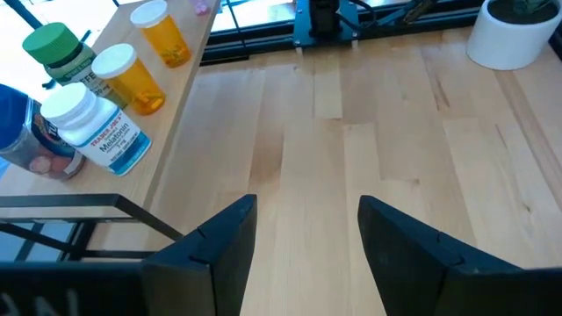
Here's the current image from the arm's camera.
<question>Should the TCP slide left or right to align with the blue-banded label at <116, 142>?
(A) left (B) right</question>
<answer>(A) left</answer>
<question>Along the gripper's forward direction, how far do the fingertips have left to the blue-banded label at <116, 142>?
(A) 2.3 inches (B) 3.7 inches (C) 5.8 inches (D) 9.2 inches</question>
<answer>(C) 5.8 inches</answer>
